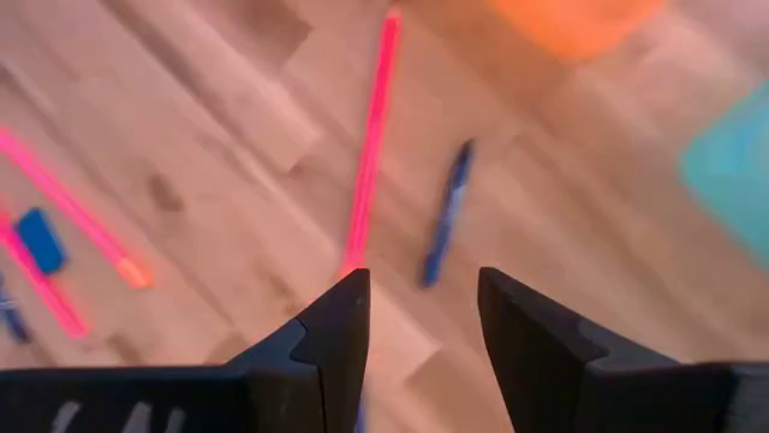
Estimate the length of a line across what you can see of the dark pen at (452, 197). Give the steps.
Physical size ≈ 9.0 cm
Endpoints: (427, 287), (469, 141)
Size in pixels = √((469 - 427)² + (287 - 141)²) = 152 px
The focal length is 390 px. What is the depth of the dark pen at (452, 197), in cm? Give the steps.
Depth = focal length × physical size / size in pixels = 390 × 9.0 / 152 = 23.1 cm
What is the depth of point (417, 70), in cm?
23.4
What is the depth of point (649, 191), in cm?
21.3
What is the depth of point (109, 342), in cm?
27.9
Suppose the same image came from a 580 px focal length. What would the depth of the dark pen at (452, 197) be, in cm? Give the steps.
Depth = focal length × physical size / size in pixels = 580 × 9.0 / 152 = 34.3 cm
